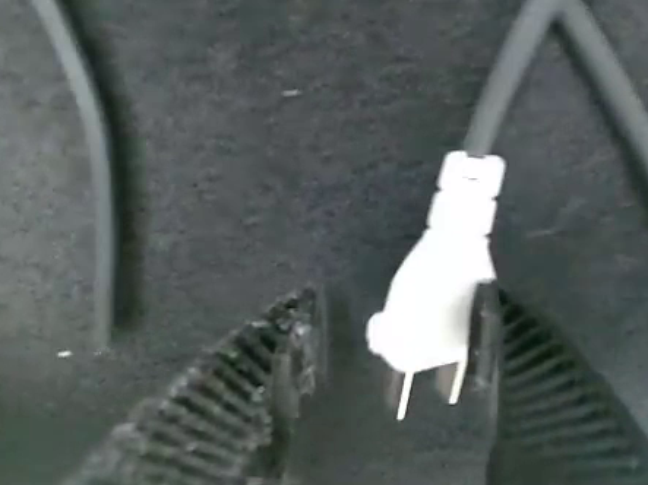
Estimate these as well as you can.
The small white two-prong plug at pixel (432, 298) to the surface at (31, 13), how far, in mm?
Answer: roughly 81 mm
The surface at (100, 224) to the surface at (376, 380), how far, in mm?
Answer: roughly 63 mm
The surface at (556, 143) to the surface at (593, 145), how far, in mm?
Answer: roughly 6 mm
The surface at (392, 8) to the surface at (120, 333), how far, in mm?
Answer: roughly 85 mm
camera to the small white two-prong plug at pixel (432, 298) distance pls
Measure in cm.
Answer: Depth: 11.8 cm.
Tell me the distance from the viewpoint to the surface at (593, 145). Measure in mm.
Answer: Estimated at 111 mm.
